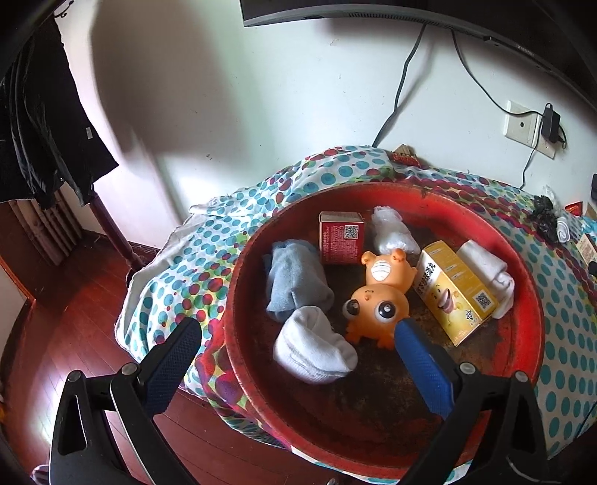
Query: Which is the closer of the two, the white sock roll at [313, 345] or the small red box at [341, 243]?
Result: white sock roll
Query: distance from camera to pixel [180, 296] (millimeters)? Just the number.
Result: 364
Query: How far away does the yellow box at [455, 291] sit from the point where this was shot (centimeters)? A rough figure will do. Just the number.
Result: 15
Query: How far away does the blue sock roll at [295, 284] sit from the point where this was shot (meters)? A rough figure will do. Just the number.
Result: 0.18
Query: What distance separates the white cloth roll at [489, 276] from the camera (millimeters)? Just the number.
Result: 159
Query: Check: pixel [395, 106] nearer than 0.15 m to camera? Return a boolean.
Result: false
